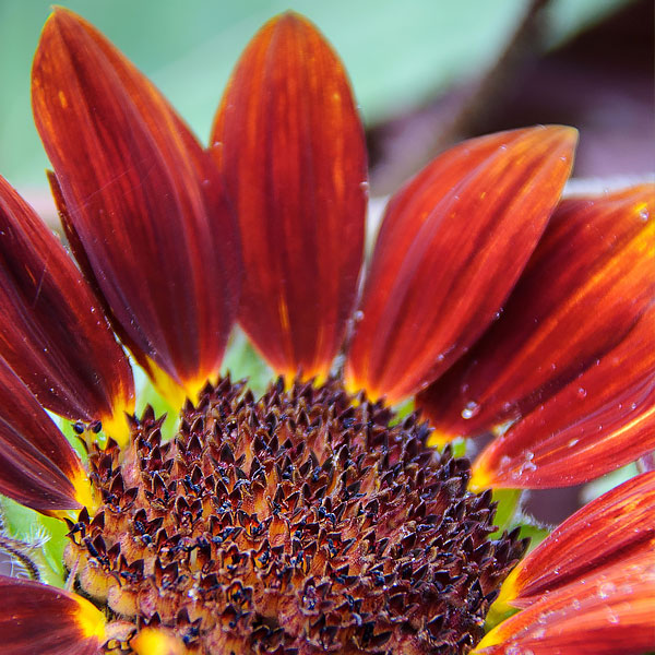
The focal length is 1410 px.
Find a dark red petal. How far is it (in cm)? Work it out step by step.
Position in the image: (137, 202)
Opposite edges: (58, 9), (209, 376)
Apparent span = sqrt((209 - 58)^2 + (376 - 9)^2) = 397 px
True span ≈ 4.3 cm
Distance from the camera = focal length * true span / apparent span = 1410 * 4.3 / 397 = 15.3 cm
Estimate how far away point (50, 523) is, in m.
0.140
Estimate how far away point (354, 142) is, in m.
0.163
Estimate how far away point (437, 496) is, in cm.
15.2
